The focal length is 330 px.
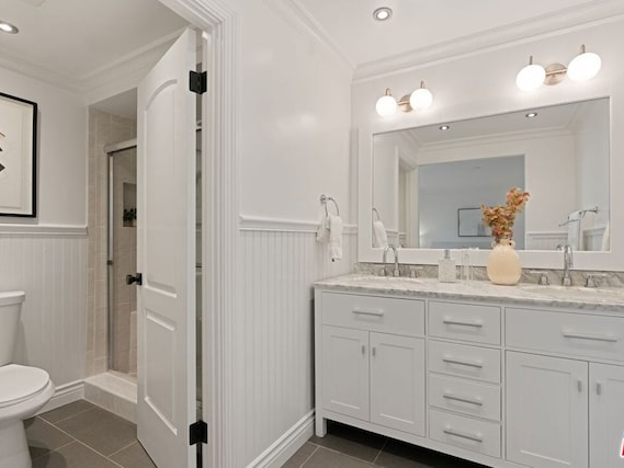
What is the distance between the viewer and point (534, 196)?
6.43 ft

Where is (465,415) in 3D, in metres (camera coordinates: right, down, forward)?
(0.73, 0.86, 1.56)

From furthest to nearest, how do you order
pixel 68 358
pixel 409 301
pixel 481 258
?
1. pixel 68 358
2. pixel 481 258
3. pixel 409 301

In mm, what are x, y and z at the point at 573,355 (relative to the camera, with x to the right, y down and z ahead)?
(1092, 508, 1359)

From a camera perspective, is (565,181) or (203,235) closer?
(203,235)

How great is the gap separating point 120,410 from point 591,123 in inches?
133

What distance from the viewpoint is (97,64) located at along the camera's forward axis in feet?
7.59

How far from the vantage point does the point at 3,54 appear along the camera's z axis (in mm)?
2145

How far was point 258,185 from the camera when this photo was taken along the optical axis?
161 centimetres

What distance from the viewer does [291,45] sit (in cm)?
184

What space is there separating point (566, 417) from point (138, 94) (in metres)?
2.64

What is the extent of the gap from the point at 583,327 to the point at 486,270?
71 centimetres

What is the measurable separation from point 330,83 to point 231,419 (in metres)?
2.03

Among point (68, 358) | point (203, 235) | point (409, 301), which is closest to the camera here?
point (203, 235)

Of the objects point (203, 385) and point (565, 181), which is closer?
point (203, 385)

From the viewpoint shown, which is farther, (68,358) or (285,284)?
(68,358)

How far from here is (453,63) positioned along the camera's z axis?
2179mm

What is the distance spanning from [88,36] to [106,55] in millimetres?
204

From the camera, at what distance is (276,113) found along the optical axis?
1.73 metres

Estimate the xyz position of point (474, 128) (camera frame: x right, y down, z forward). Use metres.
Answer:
(1.06, -0.69, 2.14)

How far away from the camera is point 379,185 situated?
244cm

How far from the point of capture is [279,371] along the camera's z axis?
1.75 meters

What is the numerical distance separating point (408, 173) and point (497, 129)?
61 cm
